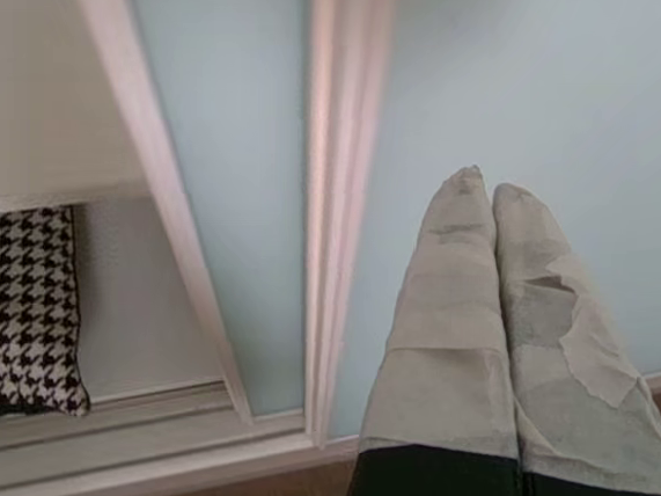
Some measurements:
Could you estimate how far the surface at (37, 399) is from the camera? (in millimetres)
I'd say 764 millimetres.

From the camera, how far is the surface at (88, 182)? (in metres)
About 0.449 metres from the camera.

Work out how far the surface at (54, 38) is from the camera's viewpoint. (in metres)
The surface at (54, 38) sits about 0.491 metres away.

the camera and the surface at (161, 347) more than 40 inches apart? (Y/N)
N

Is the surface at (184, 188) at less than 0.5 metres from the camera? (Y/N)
Y

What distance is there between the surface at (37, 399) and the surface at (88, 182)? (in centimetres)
39.3 centimetres

